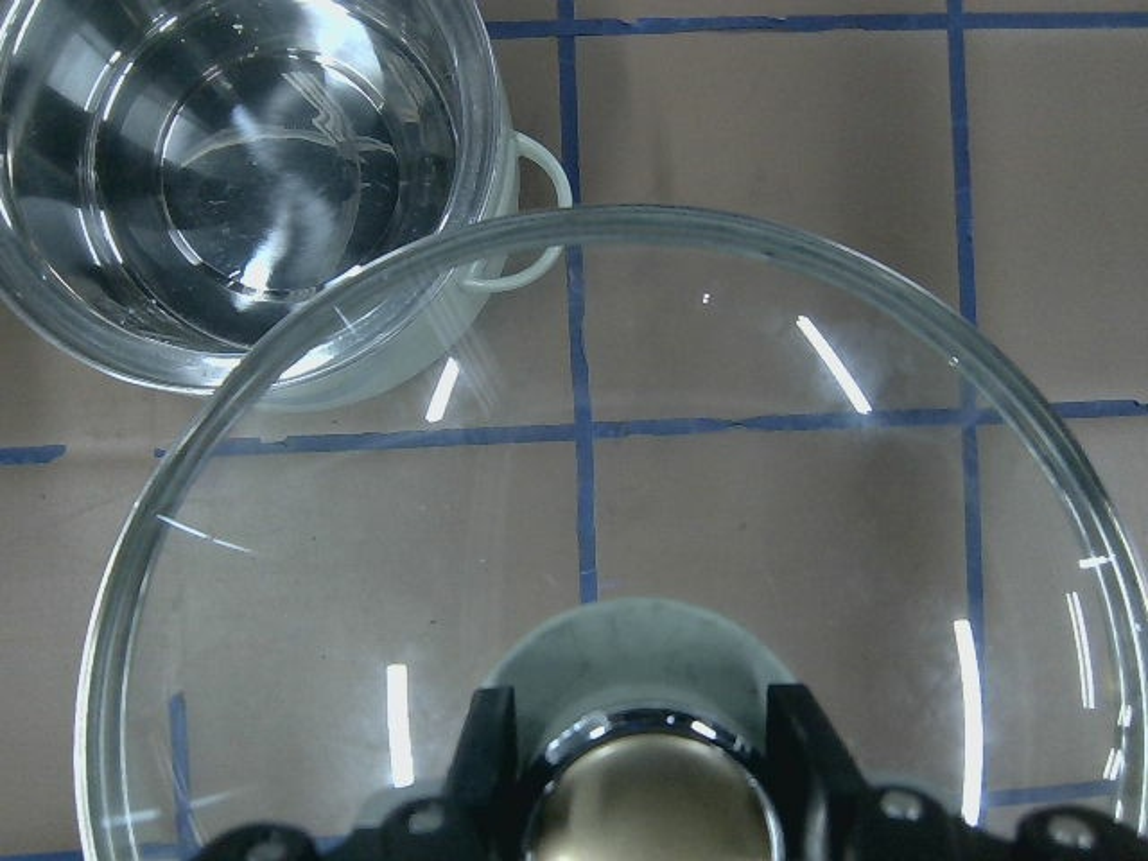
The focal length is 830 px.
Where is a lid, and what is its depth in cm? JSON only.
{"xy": [730, 420], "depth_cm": 50.6}
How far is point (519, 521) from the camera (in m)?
0.50
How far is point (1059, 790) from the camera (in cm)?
51.9
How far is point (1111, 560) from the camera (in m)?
0.21
